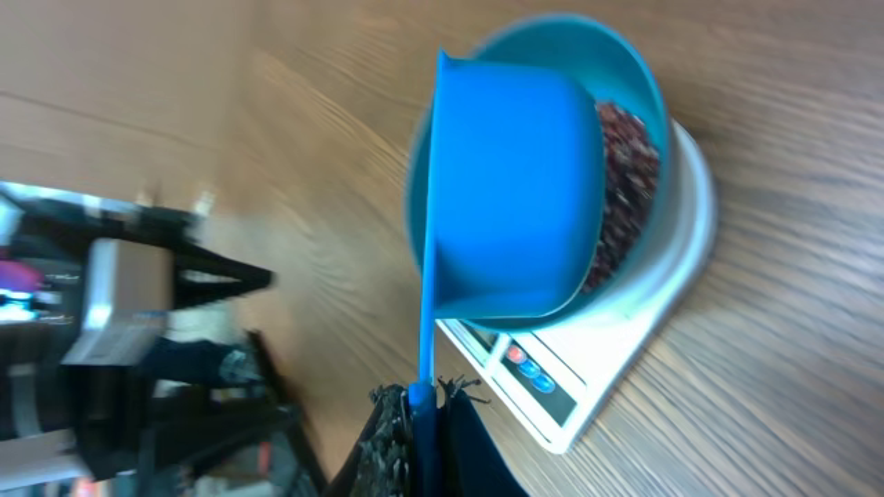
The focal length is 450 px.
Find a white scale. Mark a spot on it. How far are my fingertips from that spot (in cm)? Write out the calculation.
Where the fingertips would meet: at (437, 411), depth ~ 9.5 cm
White scale: at (554, 367), depth ~ 29.7 cm
Forward = object depth - fingertip depth = 29.7 - 9.5 = 20.2 cm
Right of the fingertips ~ 7.8 cm
Down from the fingertips ~ 4.6 cm
Straight-line distance = sqrt(forward**2 + right**2 + down**2) = sqrt(20.2**2 + 7.8**2 + 4.6**2) = 22.1 cm
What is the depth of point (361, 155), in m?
0.537
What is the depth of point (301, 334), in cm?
59.8
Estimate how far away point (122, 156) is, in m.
0.862
